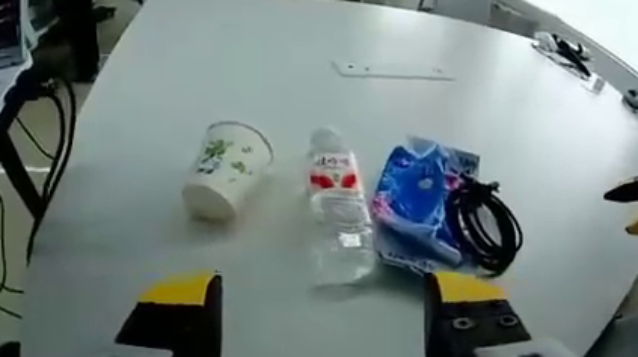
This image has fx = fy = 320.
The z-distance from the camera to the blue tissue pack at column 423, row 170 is 35.4cm.
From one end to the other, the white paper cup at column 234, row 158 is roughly 9.4cm.
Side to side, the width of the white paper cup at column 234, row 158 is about 5.8cm.
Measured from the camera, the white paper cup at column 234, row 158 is 27.0cm away.
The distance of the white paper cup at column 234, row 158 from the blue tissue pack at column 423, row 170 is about 21.0cm.
